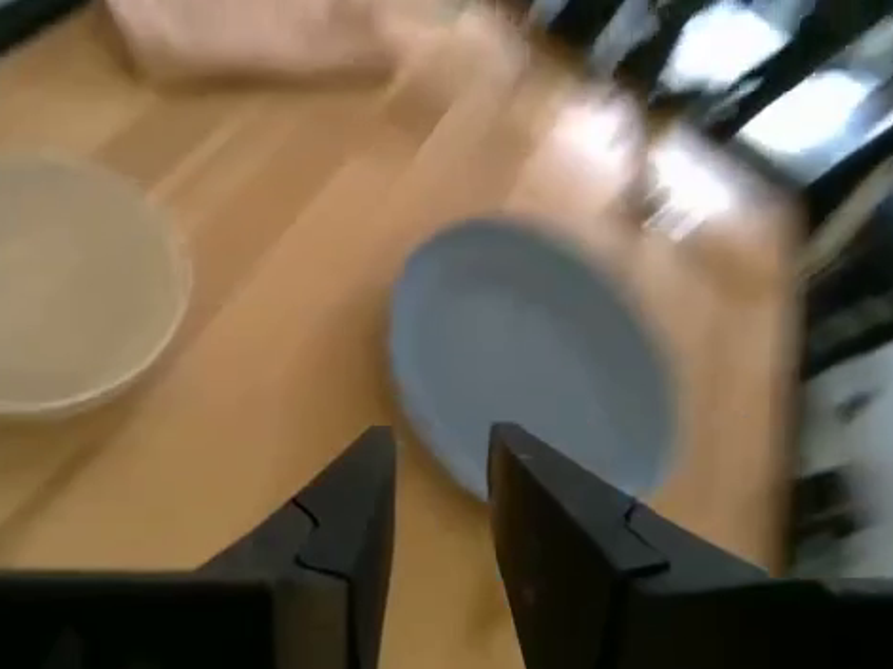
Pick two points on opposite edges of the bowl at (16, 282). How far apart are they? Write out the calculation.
Physical size ~ 15.8 cm
Opposite edges: (3, 413), (29, 155)
Size in pixels = sqrt((29 - 3)**2 + (413 - 155)**2) = 259 px
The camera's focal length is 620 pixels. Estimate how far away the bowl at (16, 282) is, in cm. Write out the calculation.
Depth = focal length * physical size / size in pixels = 620 * 15.8 / 259 = 37.8 cm
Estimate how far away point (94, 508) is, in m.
0.334
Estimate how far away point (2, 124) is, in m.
0.417
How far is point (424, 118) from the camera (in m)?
0.585
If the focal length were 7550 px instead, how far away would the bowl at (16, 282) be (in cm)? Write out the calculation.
Depth = focal length * physical size / size in pixels = 7550 * 15.8 / 259 = 460.6 cm
